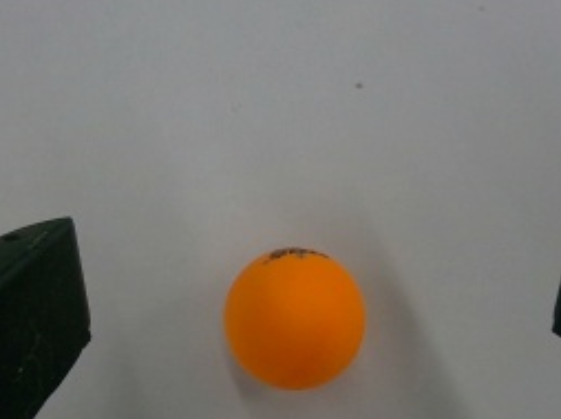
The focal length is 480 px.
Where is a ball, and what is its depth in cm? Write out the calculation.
Position in the image: (294, 305)
Endpoints: (245, 269), (343, 367)
Apparent size = sqrt((343 - 245)^2 + (367 - 269)^2) = 139 px
Actual size ≈ 3.7 cm
Distance from the camera = focal length * actual size / apparent size = 480 * 3.7 / 139 = 12.8 cm
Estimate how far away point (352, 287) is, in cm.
13.0
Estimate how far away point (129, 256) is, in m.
0.163
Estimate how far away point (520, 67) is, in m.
0.178
